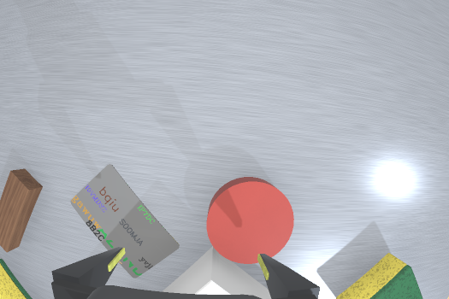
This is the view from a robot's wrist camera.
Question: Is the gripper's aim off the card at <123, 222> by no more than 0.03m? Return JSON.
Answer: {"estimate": false}

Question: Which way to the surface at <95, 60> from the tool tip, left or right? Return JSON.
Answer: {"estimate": "left"}

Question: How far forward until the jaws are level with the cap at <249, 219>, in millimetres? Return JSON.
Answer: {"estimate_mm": 16}

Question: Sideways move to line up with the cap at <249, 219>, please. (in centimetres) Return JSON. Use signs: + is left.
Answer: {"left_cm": -3.8}

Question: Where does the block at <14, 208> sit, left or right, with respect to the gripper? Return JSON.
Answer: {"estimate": "left"}

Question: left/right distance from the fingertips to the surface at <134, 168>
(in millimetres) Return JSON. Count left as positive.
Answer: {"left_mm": 45}

